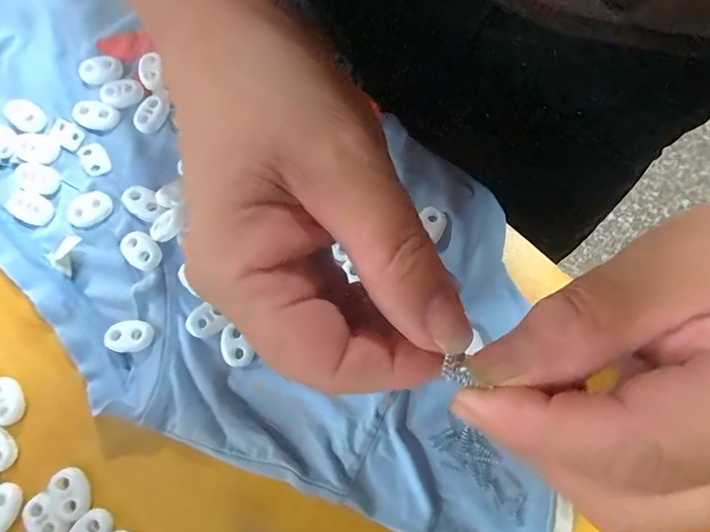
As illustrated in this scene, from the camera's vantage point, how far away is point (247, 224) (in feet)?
0.336

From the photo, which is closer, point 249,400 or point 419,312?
point 419,312

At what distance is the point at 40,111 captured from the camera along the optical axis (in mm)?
241

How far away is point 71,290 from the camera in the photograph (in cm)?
22.2

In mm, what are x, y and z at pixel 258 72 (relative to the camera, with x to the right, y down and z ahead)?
(-24, -48, 108)

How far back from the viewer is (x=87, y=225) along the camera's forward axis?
8.96 inches

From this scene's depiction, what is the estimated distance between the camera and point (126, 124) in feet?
0.787

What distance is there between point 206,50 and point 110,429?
18.3cm

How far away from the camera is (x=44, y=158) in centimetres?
23.4

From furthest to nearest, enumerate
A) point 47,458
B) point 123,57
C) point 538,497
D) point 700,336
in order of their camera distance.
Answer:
point 123,57 → point 47,458 → point 538,497 → point 700,336

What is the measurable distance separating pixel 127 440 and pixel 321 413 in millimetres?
95

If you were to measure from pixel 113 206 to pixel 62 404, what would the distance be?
10.1 centimetres

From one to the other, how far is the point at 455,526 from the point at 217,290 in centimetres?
16.1

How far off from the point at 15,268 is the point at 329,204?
208 mm

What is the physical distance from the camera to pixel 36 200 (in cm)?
23.3

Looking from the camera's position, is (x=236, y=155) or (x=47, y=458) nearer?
(x=236, y=155)

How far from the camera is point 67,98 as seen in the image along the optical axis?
0.794 ft

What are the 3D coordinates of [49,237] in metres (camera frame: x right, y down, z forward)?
(-0.156, -0.015, 0.226)

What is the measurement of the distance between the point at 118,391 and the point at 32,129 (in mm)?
150

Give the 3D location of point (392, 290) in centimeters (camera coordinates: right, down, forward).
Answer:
(1.0, 0.6, 10.9)

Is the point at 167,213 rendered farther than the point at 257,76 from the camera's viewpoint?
Yes

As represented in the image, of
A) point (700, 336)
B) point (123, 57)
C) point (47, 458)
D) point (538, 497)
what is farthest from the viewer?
point (123, 57)

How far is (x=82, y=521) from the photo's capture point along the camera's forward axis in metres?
0.195
